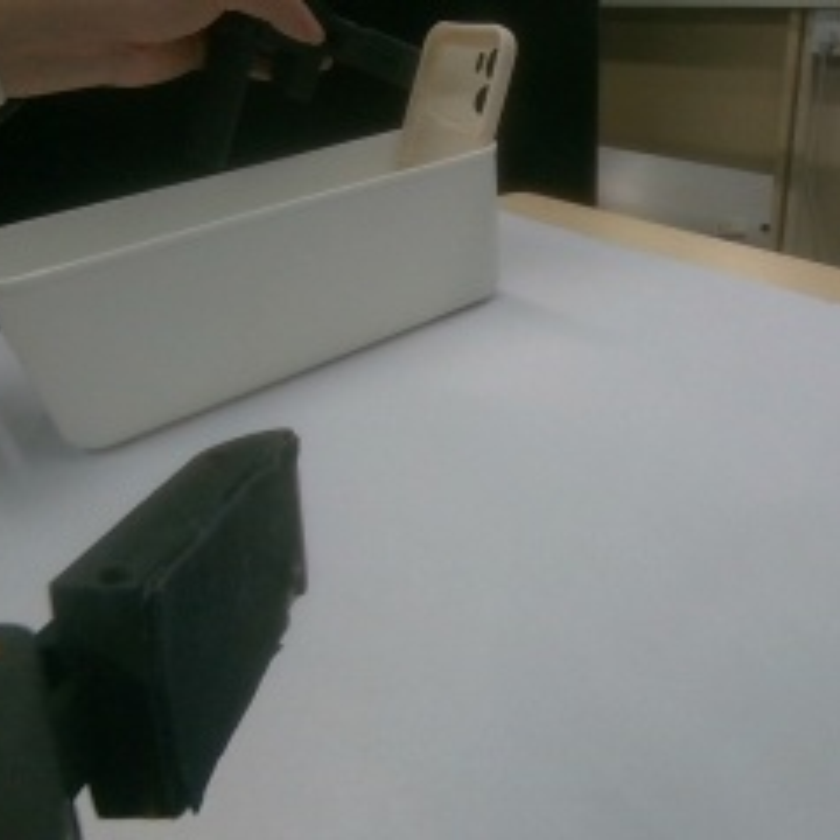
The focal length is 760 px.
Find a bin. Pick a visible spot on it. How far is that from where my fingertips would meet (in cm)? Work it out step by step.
Where the fingertips would meet: at (580, 464), depth: about 11.2 cm
Bin: at (253, 285), depth: about 38.0 cm
Forward = object depth - fingertip depth = 38.0 - 11.2 = 26.8 cm
Right of the fingertips: about -14.2 cm
Down from the fingertips: about -7.4 cm
Distance = sqrt(forward^2 + right^2 + down^2) = sqrt(26.8^2 + (-14.2)^2 + (-7.4)^2) = 31.2 cm
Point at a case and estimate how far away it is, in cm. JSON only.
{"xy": [456, 85], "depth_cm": 47.1}
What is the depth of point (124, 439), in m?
0.374
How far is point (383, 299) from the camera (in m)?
0.431
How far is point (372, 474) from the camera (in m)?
0.340
